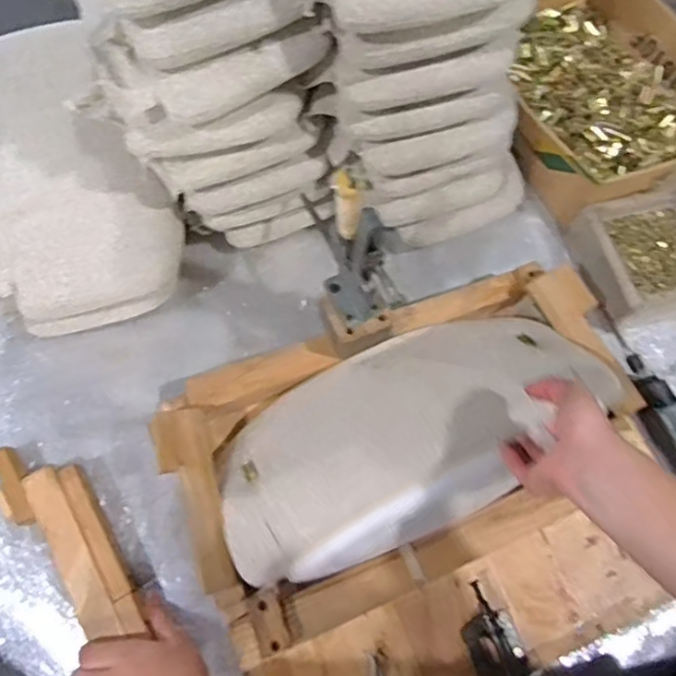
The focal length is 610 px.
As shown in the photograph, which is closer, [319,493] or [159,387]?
[319,493]

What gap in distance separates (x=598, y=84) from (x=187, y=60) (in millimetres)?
698

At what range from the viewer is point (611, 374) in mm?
679

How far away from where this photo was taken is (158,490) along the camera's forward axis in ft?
2.403

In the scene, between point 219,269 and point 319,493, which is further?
point 219,269

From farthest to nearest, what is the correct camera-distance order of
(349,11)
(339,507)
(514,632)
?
1. (514,632)
2. (339,507)
3. (349,11)

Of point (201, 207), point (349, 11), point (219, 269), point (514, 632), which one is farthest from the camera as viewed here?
point (219, 269)

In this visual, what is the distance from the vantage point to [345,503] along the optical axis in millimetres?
605

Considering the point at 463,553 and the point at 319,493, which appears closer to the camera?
the point at 319,493

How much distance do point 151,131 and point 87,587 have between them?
0.492 metres

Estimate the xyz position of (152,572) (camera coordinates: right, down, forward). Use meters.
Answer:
(-0.212, 0.266, 0.707)

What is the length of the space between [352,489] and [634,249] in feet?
1.739

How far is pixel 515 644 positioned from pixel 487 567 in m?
0.080

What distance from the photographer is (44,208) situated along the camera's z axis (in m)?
0.732

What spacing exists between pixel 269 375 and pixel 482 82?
15.87 inches

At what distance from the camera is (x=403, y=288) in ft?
2.880

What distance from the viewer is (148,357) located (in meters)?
0.800

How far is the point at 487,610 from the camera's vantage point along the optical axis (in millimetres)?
672

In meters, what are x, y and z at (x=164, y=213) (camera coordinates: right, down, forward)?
(-0.215, -0.154, 0.743)

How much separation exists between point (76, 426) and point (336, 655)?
407 millimetres

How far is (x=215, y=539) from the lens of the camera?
641 millimetres

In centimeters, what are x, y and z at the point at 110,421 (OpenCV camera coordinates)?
(-28.6, 10.4, 76.7)

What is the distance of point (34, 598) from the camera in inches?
27.21
